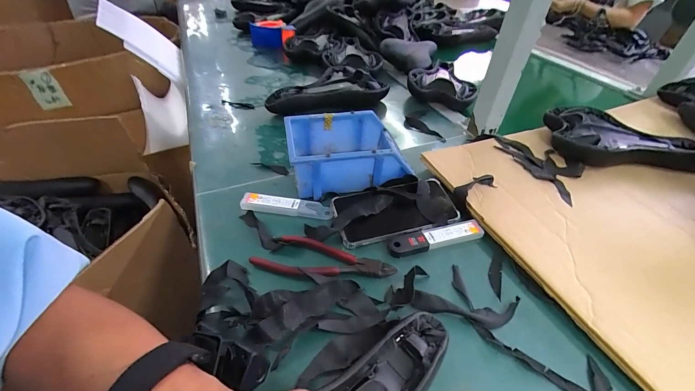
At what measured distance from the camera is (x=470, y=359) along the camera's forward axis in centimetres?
29.9

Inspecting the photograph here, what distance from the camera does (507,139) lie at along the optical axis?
0.567 meters

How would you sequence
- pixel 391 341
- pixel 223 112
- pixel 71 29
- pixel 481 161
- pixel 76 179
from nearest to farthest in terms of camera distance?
pixel 391 341
pixel 481 161
pixel 223 112
pixel 76 179
pixel 71 29

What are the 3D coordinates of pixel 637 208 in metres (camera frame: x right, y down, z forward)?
(0.417, 0.019, 0.448)

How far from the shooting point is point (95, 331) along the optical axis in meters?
0.217

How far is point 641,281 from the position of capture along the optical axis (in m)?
0.364

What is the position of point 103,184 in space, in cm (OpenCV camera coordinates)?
(-61.2, -2.8, 78.0)

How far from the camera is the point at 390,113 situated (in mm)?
710

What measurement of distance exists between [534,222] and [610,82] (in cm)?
71.1

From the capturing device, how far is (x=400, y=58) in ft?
2.812

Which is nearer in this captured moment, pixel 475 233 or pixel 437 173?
pixel 475 233

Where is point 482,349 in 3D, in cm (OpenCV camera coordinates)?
(13.4, 15.3, 30.9)

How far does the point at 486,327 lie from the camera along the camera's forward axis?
1.048ft

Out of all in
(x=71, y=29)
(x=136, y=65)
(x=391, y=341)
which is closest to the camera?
(x=391, y=341)

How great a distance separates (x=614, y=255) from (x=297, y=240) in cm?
39.8

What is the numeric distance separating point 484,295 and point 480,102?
36.5cm

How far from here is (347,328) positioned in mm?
314

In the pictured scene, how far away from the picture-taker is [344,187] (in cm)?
46.4

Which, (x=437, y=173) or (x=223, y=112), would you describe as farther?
(x=223, y=112)

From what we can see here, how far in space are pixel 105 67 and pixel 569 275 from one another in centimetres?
119.6

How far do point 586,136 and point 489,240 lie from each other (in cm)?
28.2

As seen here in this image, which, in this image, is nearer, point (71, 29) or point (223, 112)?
point (223, 112)

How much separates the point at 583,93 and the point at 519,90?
0.270 m
